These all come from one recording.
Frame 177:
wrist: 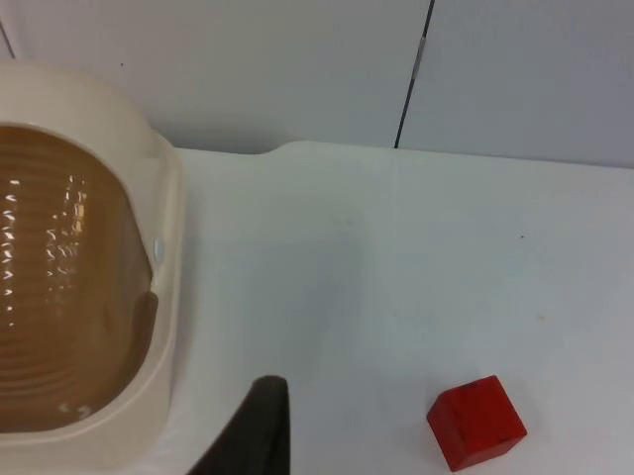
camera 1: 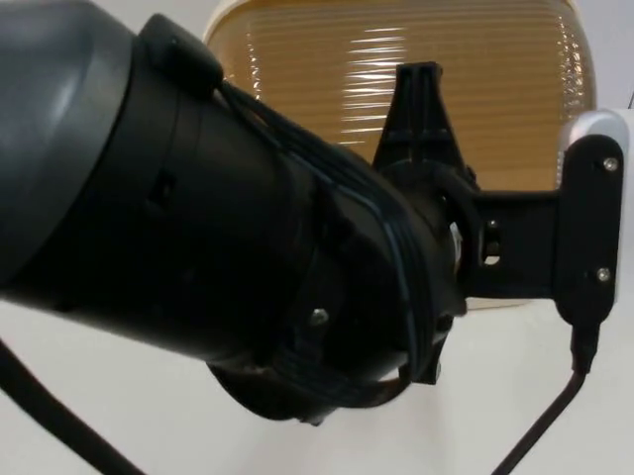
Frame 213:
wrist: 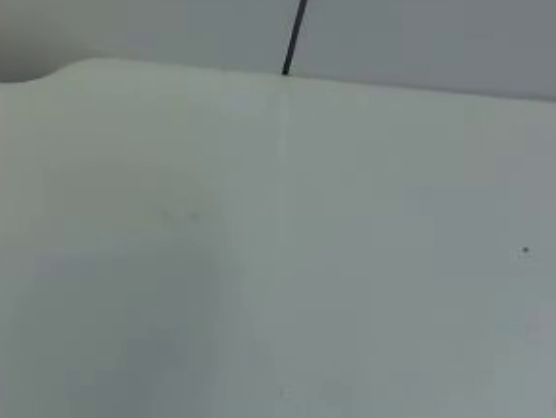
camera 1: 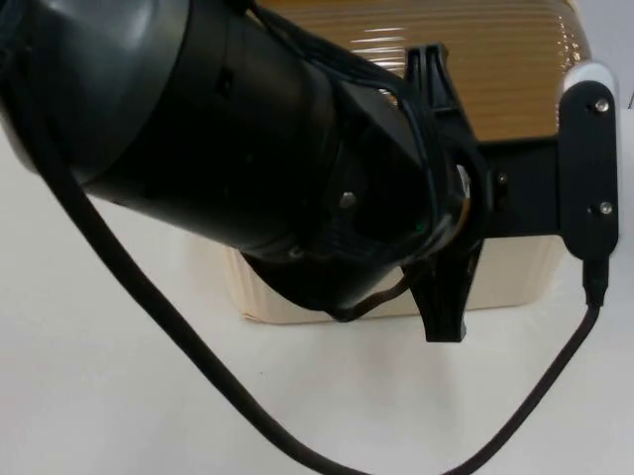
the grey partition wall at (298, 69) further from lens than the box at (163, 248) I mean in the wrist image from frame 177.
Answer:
yes
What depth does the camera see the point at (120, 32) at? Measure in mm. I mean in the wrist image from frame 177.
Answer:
around 582 mm
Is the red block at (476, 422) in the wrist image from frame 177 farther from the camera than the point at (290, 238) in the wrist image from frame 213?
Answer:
no
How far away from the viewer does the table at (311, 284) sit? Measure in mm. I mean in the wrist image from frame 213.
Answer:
around 610 mm
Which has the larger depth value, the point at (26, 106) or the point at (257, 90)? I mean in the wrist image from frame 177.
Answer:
the point at (257, 90)
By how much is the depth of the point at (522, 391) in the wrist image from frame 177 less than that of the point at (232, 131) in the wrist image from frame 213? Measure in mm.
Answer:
145 mm
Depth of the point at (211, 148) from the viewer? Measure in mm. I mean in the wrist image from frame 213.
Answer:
around 660 mm
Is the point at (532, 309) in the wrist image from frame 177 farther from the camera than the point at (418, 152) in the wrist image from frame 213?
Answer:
no
